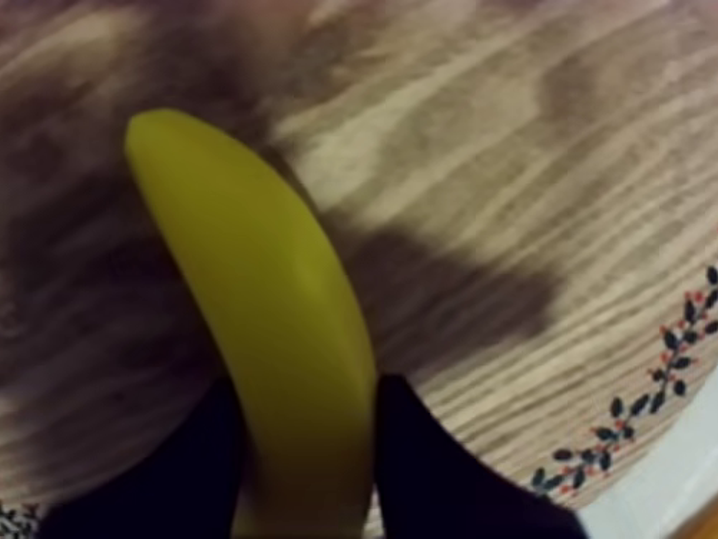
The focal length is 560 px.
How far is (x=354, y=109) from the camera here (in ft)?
0.382

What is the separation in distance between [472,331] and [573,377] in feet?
0.123

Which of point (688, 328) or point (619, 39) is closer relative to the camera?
point (619, 39)

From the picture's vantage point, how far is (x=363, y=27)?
0.110 meters

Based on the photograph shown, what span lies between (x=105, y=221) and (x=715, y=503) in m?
0.290

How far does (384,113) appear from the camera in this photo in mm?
118

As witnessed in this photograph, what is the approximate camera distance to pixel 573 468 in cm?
16.1

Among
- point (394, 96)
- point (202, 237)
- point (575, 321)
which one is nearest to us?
point (202, 237)

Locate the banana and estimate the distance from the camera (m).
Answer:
(262, 287), 0.097 m

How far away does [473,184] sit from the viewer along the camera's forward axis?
12.8 centimetres

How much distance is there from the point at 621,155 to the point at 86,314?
5.44 inches

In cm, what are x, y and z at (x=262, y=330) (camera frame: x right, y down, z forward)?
(-1.7, 1.1, 9.8)

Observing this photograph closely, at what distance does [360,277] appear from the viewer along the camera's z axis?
0.130 metres

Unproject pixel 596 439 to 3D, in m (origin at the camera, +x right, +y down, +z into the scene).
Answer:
(0.075, 0.053, 0.159)

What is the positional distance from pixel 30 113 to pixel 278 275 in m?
0.065

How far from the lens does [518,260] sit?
13.6 centimetres

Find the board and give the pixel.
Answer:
(523, 128)

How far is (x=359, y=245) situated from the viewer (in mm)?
127

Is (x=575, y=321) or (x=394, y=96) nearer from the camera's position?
(x=394, y=96)
